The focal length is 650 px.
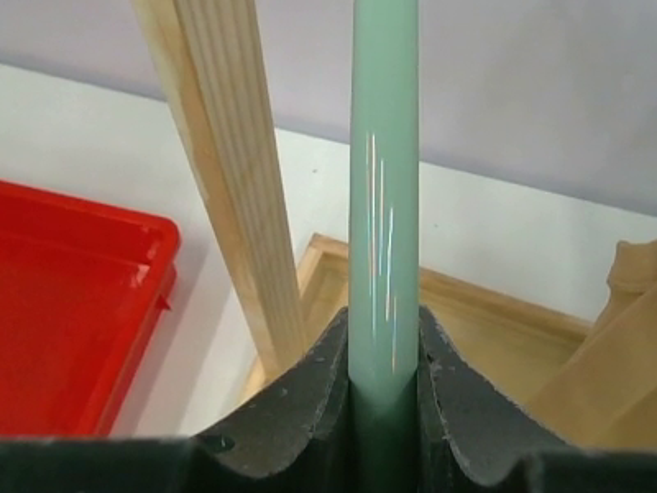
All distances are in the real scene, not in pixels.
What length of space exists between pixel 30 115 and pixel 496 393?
0.764m

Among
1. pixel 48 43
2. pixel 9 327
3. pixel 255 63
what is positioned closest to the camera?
pixel 255 63

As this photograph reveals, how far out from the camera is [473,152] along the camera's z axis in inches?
26.63

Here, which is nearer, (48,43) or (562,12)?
(562,12)

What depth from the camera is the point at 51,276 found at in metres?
0.644

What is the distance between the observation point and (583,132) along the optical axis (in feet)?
1.972

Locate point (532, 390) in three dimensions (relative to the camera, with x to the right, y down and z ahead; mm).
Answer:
(187, 132, 575)

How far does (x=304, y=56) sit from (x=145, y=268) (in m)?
0.257

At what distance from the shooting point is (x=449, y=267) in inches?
25.37

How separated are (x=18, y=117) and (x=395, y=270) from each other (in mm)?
747

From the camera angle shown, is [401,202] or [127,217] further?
[127,217]

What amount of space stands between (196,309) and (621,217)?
1.479ft

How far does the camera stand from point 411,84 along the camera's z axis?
4.28 inches

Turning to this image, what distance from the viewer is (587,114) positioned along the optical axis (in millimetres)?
581

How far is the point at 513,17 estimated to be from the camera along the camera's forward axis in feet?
1.694

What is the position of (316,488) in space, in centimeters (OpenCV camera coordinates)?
(-0.1, 2.4, 6.5)

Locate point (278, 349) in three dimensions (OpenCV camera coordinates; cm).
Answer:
(-3.5, 7.4, 47.4)

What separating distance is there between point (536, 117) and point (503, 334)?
21.2 cm

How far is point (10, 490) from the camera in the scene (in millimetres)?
34

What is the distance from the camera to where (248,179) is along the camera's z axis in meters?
0.300

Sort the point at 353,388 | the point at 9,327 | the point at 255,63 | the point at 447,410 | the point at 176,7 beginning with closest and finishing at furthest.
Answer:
the point at 447,410 < the point at 353,388 < the point at 176,7 < the point at 255,63 < the point at 9,327

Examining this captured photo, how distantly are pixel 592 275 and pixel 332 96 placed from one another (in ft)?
1.068

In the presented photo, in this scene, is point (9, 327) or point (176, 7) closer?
point (176, 7)
